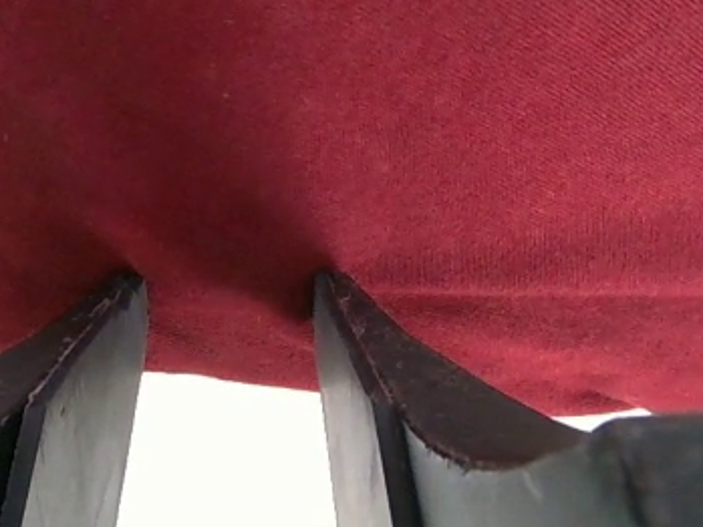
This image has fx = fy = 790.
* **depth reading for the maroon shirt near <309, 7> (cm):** 12.0
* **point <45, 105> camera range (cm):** 12.1
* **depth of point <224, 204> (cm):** 13.9
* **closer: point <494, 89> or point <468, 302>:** point <494, 89>
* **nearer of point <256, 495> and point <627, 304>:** point <627, 304>
